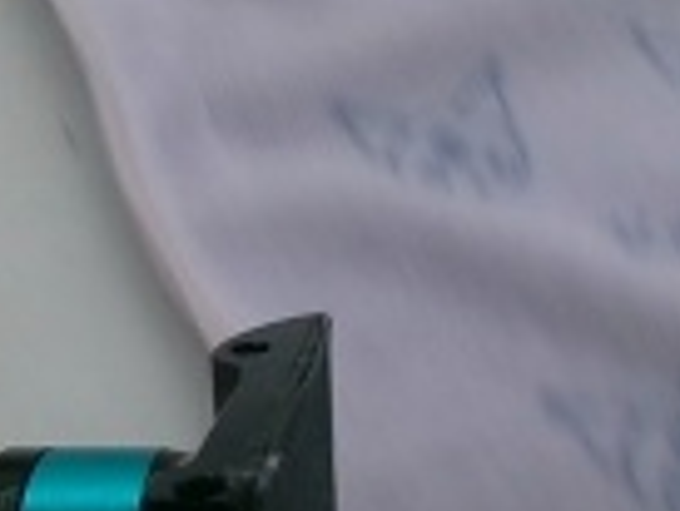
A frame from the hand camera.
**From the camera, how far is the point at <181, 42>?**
around 18.1 centimeters

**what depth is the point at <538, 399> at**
around 14.1 centimeters

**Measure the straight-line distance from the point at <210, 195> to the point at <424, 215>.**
around 3.1 centimeters

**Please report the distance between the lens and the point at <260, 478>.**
around 7.3 centimeters

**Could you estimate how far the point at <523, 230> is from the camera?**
around 15.9 centimeters

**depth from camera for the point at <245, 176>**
around 16.4 centimeters

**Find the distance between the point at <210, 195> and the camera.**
around 16.1 centimeters

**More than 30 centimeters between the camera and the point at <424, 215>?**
nope

